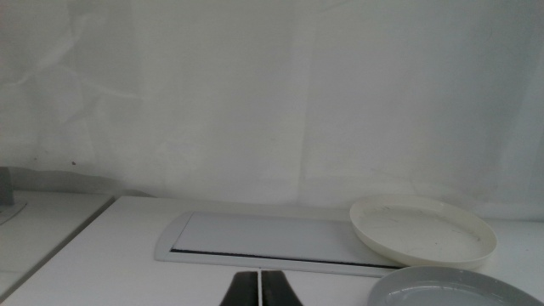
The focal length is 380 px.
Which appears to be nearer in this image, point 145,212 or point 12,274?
point 12,274

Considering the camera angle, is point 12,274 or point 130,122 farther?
point 130,122

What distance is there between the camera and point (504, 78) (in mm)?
492

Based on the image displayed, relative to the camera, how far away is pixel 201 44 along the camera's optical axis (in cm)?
51.0

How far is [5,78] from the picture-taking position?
0.561 metres

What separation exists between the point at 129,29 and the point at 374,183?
40.2 cm

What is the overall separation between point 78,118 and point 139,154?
102 millimetres

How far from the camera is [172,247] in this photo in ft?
1.549

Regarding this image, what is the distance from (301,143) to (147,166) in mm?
243

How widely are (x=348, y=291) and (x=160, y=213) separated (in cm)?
29.5

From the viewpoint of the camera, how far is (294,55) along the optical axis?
19.70 inches

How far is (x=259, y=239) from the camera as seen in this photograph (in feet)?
1.632

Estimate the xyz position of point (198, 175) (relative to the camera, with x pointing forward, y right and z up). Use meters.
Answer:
(0.595, -0.120, -0.032)

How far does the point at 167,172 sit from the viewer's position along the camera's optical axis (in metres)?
0.600

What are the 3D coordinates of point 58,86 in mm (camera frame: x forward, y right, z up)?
(558, -315, 99)

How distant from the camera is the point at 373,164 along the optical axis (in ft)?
1.823

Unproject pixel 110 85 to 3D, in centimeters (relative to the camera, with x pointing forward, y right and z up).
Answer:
(55.0, -23.5, 9.9)

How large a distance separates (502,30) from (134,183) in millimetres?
558

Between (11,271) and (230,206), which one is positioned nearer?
(11,271)

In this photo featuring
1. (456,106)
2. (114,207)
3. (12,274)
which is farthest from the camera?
(114,207)

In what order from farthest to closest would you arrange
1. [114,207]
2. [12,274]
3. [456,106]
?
[114,207], [456,106], [12,274]

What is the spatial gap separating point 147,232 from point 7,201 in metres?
0.243

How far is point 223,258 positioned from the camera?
0.452m
